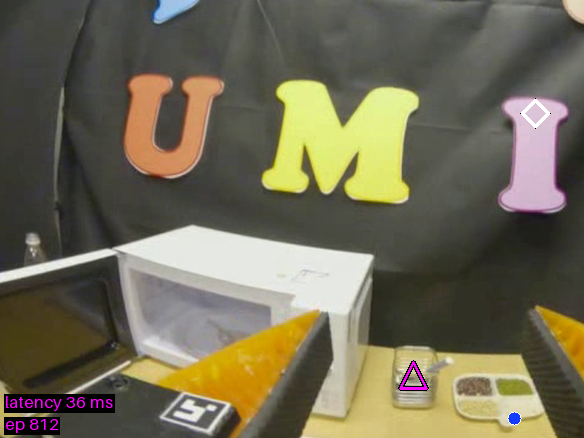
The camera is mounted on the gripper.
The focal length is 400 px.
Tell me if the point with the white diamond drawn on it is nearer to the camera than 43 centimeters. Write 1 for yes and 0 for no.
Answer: 0
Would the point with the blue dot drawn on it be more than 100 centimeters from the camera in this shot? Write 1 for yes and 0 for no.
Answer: 0
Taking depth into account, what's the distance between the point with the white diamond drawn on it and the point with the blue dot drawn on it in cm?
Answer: 78.1 centimeters.
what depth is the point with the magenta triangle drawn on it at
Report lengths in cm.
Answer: 68.6 centimeters.
